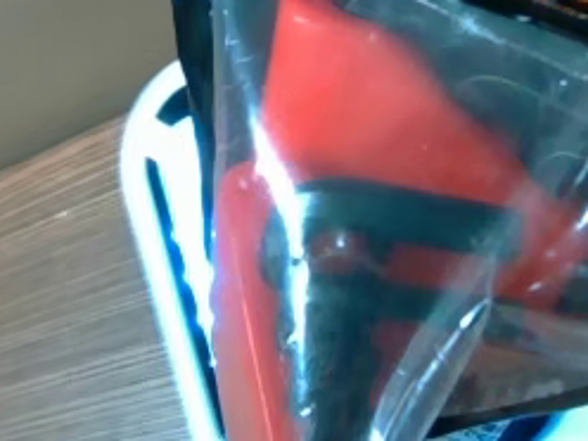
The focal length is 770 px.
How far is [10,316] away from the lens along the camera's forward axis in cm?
31.2

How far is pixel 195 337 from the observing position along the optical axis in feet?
0.523

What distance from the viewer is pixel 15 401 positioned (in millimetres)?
296

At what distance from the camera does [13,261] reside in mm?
321

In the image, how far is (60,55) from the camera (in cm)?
28.5

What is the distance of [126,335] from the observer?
27.5 cm

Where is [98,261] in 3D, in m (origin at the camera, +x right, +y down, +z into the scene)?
(-0.074, 0.016, 0.293)

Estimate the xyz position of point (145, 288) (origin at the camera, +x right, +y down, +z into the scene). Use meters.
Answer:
(-0.053, 0.024, 0.276)

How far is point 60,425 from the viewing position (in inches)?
11.02

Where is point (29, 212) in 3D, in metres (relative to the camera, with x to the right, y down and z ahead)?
(-0.112, -0.004, 0.325)

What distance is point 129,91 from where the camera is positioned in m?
0.309

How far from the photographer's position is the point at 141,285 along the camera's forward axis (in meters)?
0.277
